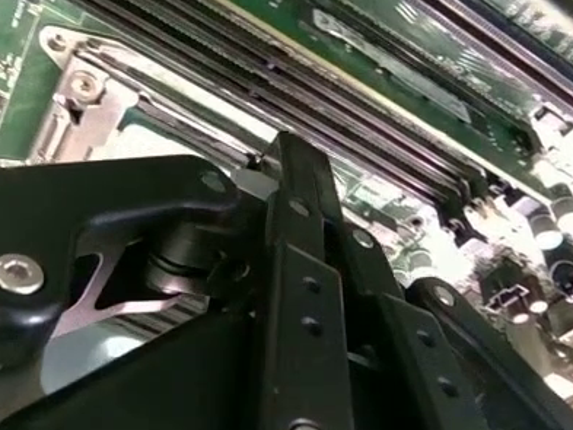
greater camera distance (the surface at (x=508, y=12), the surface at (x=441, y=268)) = surface at (x=441, y=268)
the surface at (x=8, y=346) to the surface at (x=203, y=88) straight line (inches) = 4.4
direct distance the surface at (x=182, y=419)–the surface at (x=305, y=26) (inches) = 3.5
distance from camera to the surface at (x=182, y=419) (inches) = 2.6
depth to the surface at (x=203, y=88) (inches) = 6.5
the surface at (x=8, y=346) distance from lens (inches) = 2.6
